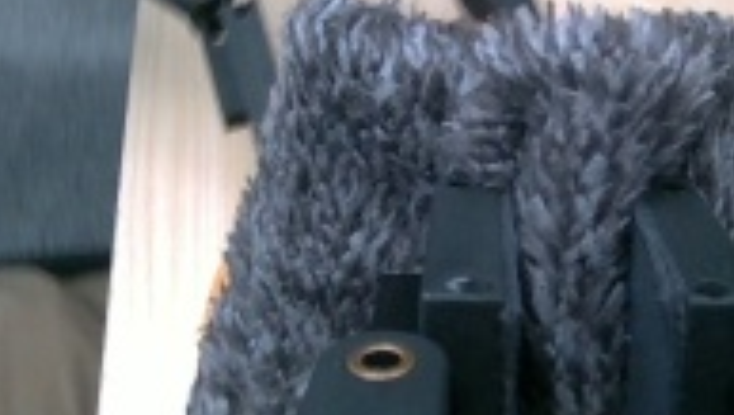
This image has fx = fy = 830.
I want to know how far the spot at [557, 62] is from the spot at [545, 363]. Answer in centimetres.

3.2

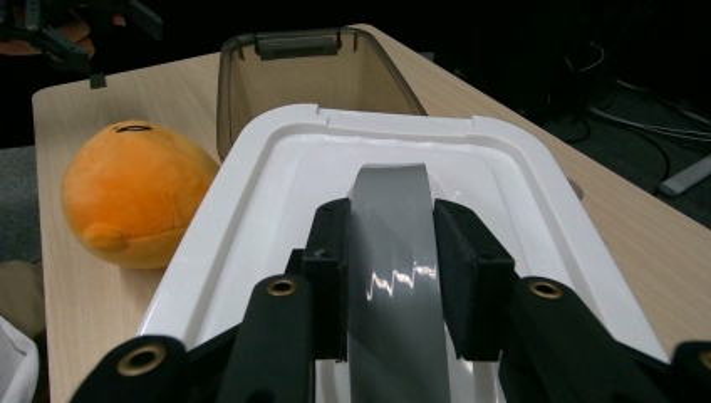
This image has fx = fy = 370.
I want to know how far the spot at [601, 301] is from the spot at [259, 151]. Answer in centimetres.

14.8

